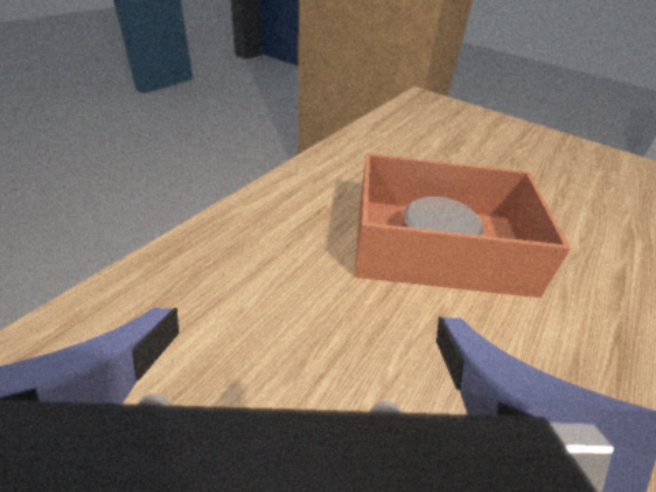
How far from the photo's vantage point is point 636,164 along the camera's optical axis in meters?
0.622

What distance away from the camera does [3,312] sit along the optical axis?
4.476 feet

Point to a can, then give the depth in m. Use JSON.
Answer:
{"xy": [442, 216], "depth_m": 0.418}

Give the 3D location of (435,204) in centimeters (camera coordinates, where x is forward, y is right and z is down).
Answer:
(43.4, 11.8, -4.5)

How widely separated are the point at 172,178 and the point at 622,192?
188.7 cm

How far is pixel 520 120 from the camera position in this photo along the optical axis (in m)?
0.720

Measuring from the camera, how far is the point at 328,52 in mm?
1609

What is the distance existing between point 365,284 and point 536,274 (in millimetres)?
162

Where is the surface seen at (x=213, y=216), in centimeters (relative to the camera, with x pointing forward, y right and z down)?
(45.5, -12.6, -3.3)

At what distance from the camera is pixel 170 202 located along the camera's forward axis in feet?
6.097

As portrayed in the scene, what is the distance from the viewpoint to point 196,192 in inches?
76.16

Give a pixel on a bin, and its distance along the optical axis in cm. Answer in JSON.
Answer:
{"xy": [454, 253], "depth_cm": 36.3}

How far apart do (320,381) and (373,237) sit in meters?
0.132

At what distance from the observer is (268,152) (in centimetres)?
226.2

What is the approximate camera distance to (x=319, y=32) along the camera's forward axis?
1.586 meters

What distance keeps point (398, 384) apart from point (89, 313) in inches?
10.33
